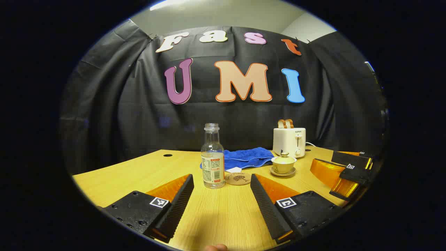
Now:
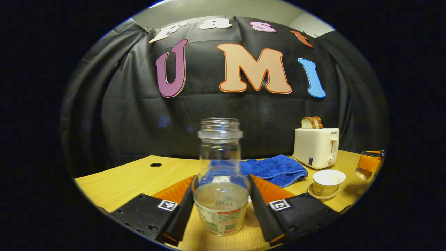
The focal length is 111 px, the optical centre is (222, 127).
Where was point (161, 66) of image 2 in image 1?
[170, 78]
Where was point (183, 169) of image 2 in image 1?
[187, 159]
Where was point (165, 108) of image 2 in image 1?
[174, 112]
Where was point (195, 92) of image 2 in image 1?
[198, 101]
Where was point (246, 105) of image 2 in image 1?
[235, 110]
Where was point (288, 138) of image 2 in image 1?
[269, 135]
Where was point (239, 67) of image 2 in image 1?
[231, 82]
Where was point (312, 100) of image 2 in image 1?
[291, 105]
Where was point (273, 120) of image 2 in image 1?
[255, 122]
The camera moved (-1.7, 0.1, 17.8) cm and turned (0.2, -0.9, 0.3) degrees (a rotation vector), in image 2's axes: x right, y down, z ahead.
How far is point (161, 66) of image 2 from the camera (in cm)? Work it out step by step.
Match in image 1: (170, 78)
Lens distortion: too large to triangulate
Estimated depth ≈ 43.1 cm
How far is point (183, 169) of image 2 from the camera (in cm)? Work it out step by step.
Match in image 1: (187, 159)
Lens distortion: too large to triangulate
Estimated depth ≈ 38.8 cm
